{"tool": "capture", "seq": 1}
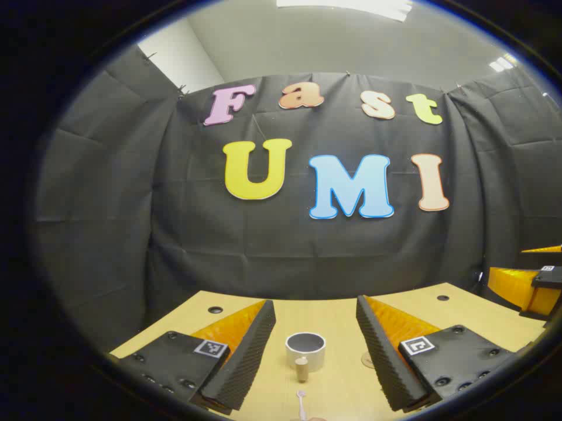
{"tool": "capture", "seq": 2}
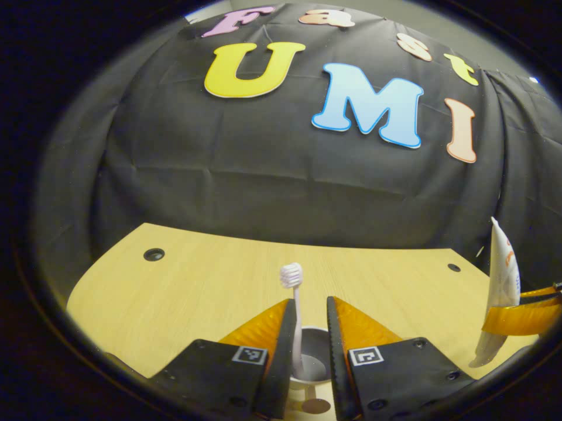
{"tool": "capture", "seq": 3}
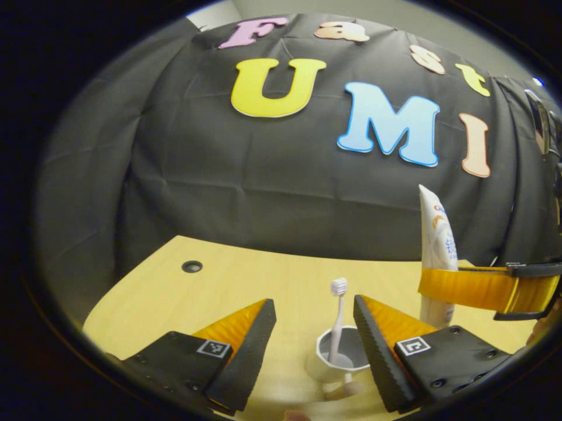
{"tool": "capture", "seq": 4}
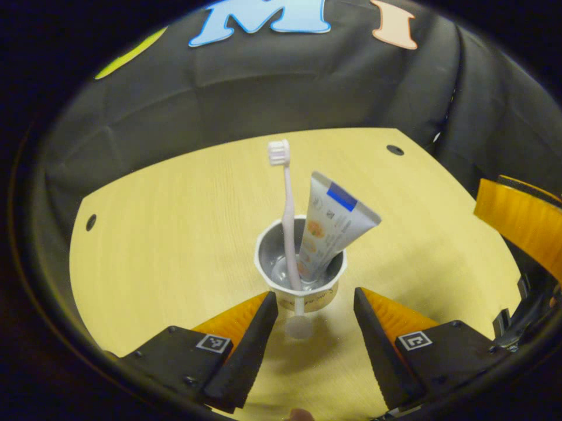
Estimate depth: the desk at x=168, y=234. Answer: Relative to the camera, the desk at x=168, y=234 sits at a depth of 305 millimeters.
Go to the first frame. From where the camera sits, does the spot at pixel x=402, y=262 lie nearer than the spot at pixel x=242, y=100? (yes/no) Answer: yes
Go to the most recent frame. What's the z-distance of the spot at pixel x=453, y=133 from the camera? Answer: The estimated depth of the spot at pixel x=453, y=133 from the camera is 424 millimeters.
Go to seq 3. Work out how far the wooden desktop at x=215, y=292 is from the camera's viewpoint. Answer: Relative to the camera, the wooden desktop at x=215, y=292 sits at a depth of 381 millimeters.
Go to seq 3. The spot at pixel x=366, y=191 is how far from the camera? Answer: The spot at pixel x=366, y=191 sits 562 millimeters from the camera.
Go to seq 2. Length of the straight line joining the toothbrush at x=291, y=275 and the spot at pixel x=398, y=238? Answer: The toothbrush at x=291, y=275 and the spot at pixel x=398, y=238 sit about 609 millimeters from each other.
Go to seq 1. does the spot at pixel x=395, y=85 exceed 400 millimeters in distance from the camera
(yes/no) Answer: yes
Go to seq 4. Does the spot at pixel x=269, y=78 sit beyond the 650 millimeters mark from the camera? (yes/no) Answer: no
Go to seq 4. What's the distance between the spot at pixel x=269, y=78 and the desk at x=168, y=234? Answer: The straight-line distance between the spot at pixel x=269, y=78 and the desk at x=168, y=234 is 467 millimeters.
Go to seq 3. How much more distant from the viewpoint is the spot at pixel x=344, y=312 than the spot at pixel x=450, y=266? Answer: The depth of the spot at pixel x=344, y=312 exceeds that of the spot at pixel x=450, y=266 by 238 millimeters.
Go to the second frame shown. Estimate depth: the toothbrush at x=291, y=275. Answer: The photo places the toothbrush at x=291, y=275 at a depth of 148 millimeters.
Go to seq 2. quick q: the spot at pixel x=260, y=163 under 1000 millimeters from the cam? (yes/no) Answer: yes
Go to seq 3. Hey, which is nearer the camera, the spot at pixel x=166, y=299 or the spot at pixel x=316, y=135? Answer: Measured from the camera, the closer of the spot at pixel x=166, y=299 and the spot at pixel x=316, y=135 is the spot at pixel x=166, y=299.
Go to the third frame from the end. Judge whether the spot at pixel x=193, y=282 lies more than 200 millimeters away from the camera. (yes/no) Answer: yes
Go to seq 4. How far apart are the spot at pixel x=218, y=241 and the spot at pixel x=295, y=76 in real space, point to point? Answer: Straight-line distance, the spot at pixel x=218, y=241 to the spot at pixel x=295, y=76: 478 millimeters.
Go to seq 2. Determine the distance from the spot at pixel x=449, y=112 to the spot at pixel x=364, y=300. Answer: The spot at pixel x=449, y=112 and the spot at pixel x=364, y=300 sit about 730 millimeters from each other.
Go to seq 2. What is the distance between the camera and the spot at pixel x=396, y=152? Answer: The camera sees the spot at pixel x=396, y=152 at a depth of 495 millimeters.
